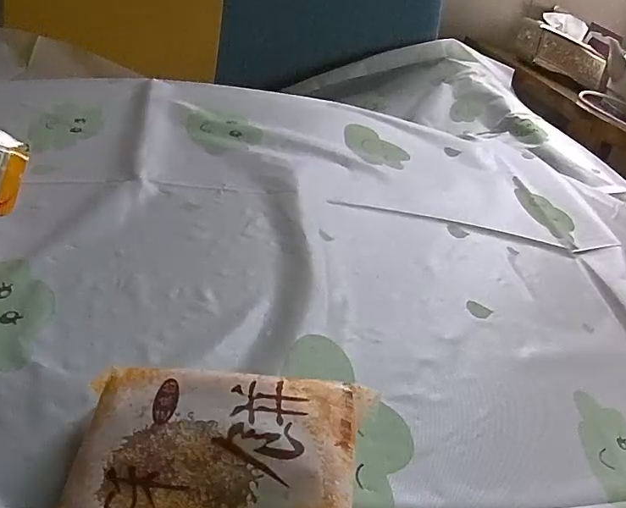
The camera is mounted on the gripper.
Find the distance between pixel x=263, y=109 and the camera.
1: 205 mm
2: 353 mm
-> 2
Roughly how far is pixel x=263, y=109 from pixel x=510, y=48 in the actual scene?
1: 1548 mm
2: 1043 mm
-> 2
How far apart are pixel x=240, y=324 and pixel x=622, y=318 in real space, point to point?
1: 141 mm
2: 220 mm
-> 2
Depth of pixel x=510, y=48 from the viewer?
1: 1882 mm
2: 3087 mm
3: 1148 mm
-> 3
Tell me the distance from the camera to pixel x=240, y=324.
1: 88 mm
2: 23 mm
3: 172 mm
4: 45 mm
-> 3
For my depth test, please say which of pixel x=234, y=68 and pixel x=222, y=230 is the farther object.
1: pixel x=234, y=68
2: pixel x=222, y=230
-> 1
